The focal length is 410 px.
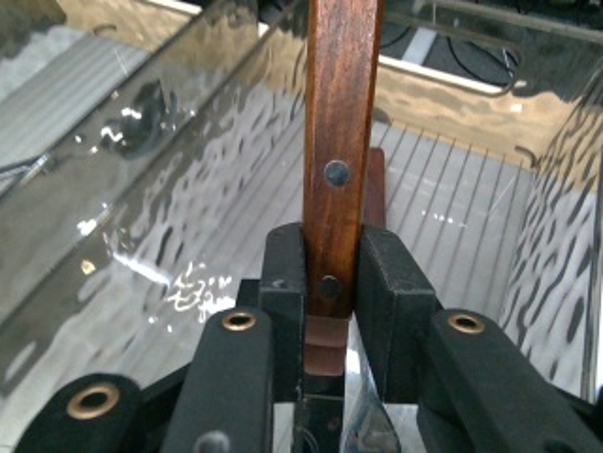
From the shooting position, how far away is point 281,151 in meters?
0.250

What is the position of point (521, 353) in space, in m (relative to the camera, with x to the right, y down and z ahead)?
(0.034, 0.019, 0.063)

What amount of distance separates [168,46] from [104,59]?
14.4cm

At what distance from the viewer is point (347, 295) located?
9.3cm

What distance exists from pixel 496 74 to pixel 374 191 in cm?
130.7

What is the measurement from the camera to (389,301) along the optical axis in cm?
7.6

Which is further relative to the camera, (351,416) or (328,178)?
(351,416)

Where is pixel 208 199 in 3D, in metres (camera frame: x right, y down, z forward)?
(-0.046, -0.013, 0.200)

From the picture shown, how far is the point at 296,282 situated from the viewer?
7.6 centimetres

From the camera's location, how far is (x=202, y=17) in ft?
0.661

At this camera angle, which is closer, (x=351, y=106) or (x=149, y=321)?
(x=351, y=106)

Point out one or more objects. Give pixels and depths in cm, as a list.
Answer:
- knife (338, 159): 8.5 cm

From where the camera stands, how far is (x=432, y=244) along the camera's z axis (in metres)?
0.217

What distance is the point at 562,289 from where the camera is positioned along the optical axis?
0.144 meters

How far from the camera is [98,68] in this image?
0.292 meters

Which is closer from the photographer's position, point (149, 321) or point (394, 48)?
point (149, 321)

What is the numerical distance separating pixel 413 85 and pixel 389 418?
188 millimetres

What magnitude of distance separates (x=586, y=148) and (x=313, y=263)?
0.150 metres
